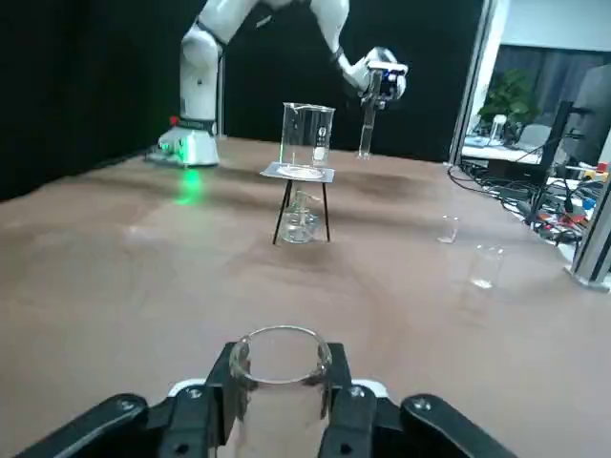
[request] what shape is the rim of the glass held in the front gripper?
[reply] round
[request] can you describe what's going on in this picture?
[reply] a gripper in the foreground is holding a clear glass container over a brownish table. further back, a beaker sits on a small legged stand with a glass vessel underneath, and a white robot arm holds another piece of clear glassware. a couple of small clear containers stand on the right, with a messy pile of cables and equipment beyond the table.
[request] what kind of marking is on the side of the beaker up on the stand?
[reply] white printed markings
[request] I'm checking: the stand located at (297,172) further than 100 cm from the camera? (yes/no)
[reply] no
